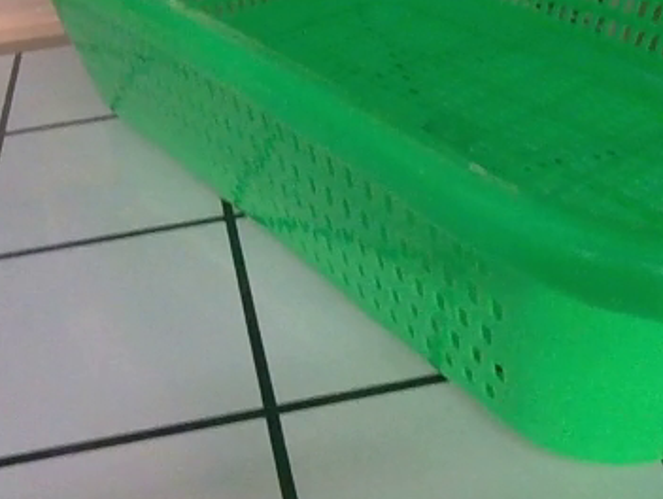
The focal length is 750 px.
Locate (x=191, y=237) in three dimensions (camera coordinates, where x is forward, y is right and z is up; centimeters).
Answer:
(28.5, -5.4, 0.5)

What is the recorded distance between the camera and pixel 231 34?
0.18 m

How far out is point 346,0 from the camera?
431mm

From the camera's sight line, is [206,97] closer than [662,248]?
No

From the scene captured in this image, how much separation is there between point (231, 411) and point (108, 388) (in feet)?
0.13

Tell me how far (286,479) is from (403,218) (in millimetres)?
78

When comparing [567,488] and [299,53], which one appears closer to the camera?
[567,488]

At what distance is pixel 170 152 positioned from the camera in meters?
0.32

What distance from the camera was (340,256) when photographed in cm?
22.2

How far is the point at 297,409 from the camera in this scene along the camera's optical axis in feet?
0.71

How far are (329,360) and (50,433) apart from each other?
87mm

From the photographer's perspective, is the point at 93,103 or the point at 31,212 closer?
the point at 31,212

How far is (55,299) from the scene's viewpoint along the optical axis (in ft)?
0.85

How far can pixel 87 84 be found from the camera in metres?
0.39

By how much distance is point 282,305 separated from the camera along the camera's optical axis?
0.25 m

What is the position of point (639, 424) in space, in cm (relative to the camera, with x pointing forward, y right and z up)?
(17.6, 7.2, -4.1)

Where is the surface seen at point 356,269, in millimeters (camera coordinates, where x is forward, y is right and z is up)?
(218, 7, -6)

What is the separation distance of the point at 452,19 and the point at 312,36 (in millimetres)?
74

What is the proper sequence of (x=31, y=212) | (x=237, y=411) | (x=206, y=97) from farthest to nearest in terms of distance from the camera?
(x=31, y=212), (x=206, y=97), (x=237, y=411)

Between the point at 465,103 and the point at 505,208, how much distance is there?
0.732 feet

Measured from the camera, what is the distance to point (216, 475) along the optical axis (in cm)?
19.9

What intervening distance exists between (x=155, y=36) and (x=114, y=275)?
101mm

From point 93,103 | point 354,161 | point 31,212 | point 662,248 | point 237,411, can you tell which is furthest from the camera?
point 93,103
